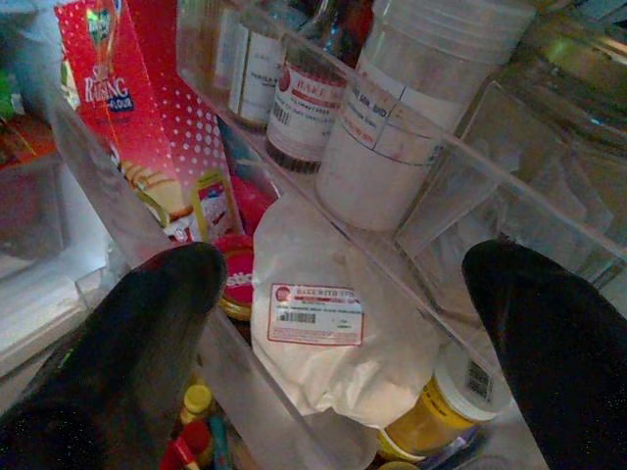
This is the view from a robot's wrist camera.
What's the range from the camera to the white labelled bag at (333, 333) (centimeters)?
23
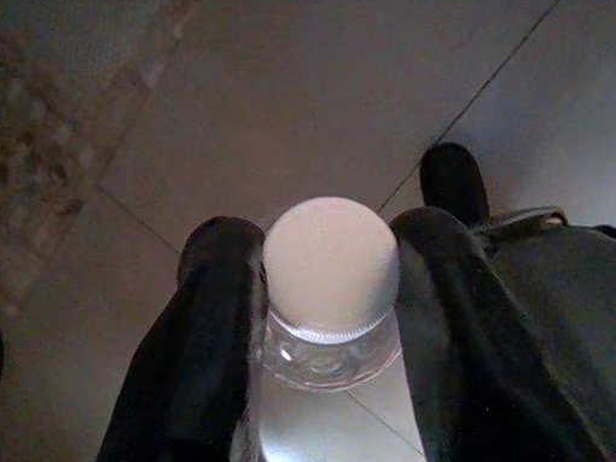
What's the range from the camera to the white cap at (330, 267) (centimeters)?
9
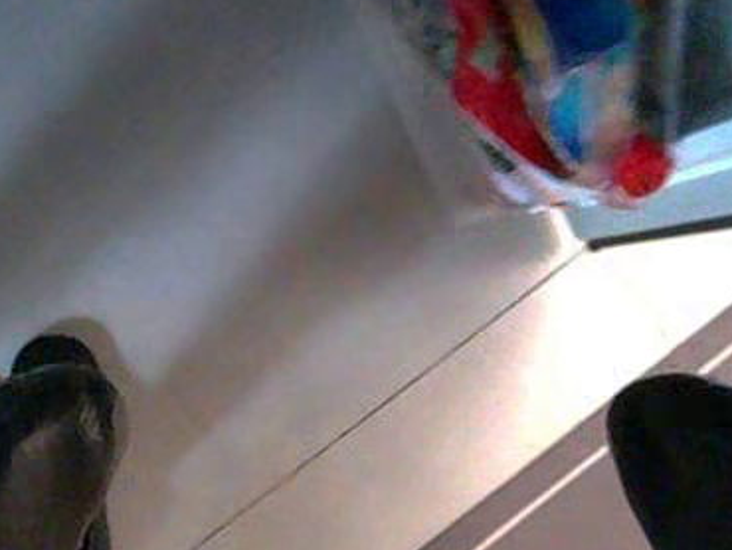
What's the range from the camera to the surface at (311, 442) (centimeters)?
63
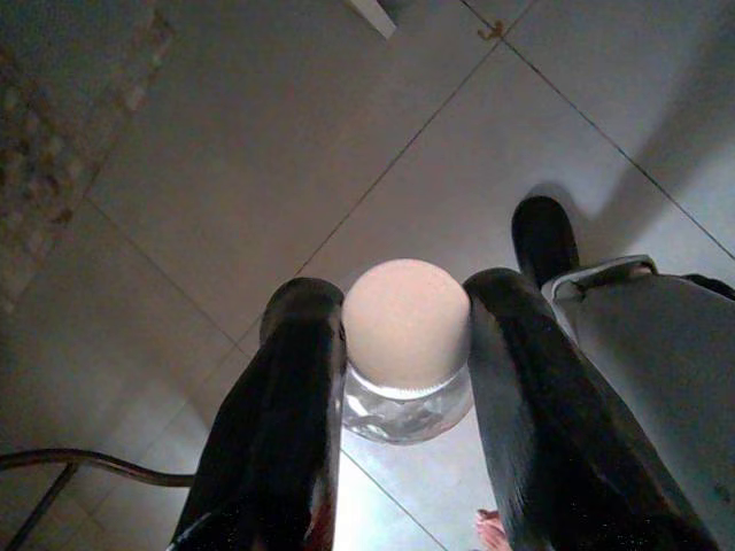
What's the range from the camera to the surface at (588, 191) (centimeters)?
58
